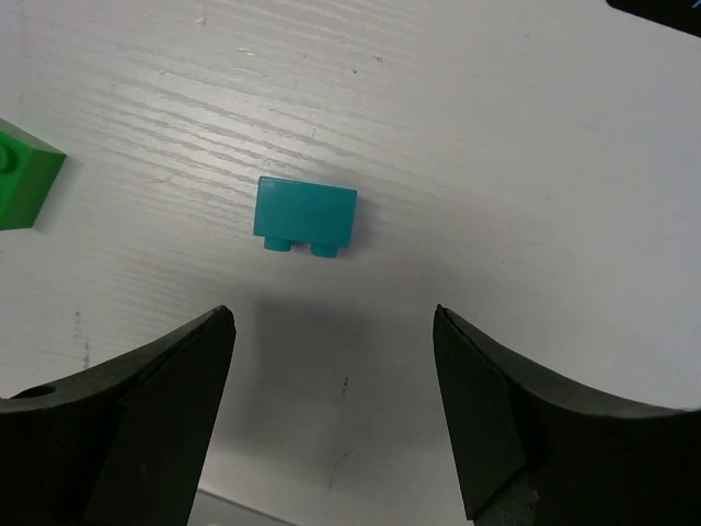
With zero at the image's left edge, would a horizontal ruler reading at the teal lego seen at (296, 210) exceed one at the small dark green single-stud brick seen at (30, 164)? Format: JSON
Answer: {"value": "yes"}
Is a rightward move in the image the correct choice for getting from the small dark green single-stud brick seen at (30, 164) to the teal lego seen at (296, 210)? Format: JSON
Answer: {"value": "yes"}
